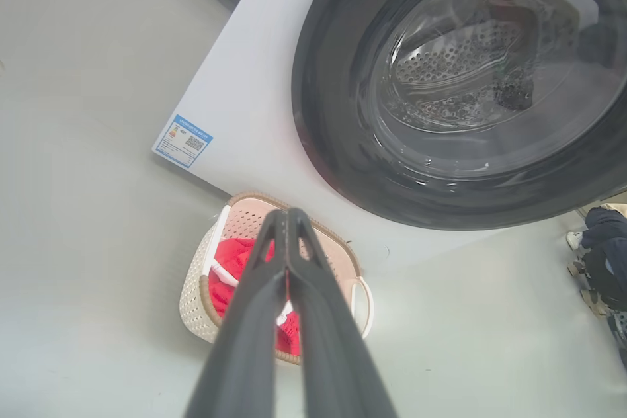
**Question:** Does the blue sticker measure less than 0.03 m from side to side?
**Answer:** no

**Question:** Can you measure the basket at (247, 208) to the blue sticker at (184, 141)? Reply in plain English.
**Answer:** Roughly 0.163 m.

